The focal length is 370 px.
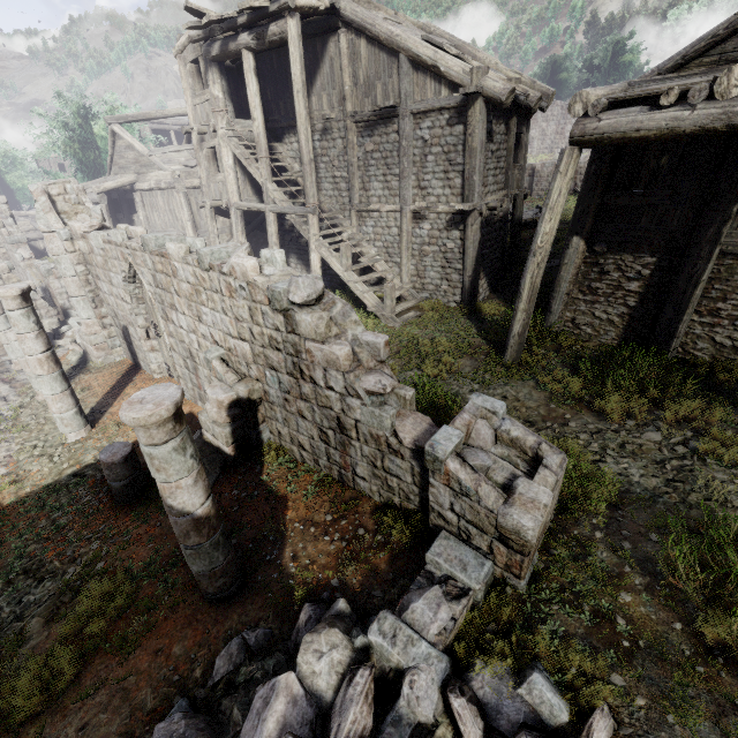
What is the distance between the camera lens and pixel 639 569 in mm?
4441

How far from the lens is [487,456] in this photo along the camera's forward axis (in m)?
4.73

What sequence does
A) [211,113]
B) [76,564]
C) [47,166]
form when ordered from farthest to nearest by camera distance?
[47,166]
[211,113]
[76,564]

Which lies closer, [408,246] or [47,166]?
[408,246]

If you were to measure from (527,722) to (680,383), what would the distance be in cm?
676

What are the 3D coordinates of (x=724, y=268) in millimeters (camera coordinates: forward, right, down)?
(7812, 7532, -2136)

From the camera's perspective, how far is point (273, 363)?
6.64 metres

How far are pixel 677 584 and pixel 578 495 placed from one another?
154 cm

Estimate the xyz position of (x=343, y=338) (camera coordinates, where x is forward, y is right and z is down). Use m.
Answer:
(5.58, -0.39, -0.46)

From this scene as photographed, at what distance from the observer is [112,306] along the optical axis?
11.8 meters

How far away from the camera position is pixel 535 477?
14.8ft

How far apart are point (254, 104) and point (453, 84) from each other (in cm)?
679

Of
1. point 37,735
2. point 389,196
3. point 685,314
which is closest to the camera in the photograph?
point 37,735

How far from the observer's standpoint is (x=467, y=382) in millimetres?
9188

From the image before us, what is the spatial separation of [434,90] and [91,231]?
36.3ft

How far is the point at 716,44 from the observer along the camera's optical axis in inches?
281

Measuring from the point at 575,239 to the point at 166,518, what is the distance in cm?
1118

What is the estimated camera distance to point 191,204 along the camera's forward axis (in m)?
19.9

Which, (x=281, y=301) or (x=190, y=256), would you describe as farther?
(x=190, y=256)

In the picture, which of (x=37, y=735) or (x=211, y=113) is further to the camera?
(x=211, y=113)

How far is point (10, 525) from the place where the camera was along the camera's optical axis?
7.01m

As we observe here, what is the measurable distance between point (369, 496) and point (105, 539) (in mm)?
4716

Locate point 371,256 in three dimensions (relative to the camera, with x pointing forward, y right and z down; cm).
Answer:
(1419, 11, -432)
